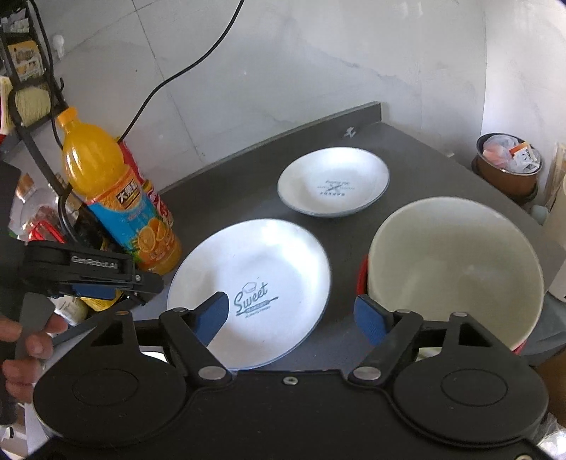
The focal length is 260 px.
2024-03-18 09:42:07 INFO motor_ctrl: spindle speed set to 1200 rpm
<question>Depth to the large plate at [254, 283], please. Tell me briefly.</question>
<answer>Approximately 0.335 m.</answer>
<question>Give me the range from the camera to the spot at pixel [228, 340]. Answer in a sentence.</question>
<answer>I'd estimate 0.281 m.</answer>
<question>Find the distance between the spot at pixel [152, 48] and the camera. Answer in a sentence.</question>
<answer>The camera is 0.314 m from the spot at pixel [152, 48].</answer>
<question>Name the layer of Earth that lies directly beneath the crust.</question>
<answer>The mantle</answer>
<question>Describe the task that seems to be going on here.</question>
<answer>Someone seems to be using a hand-held gripper to handle or arrange dishes on a counter.</answer>
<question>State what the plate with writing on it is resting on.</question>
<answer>The plate with writing is resting on a dark gray countertop.</answer>
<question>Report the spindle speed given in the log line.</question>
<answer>1200 rpm</answer>
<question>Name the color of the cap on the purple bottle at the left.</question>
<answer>The bottle at the left is orange and yellow rather than purple, and its cap is orange.</answer>
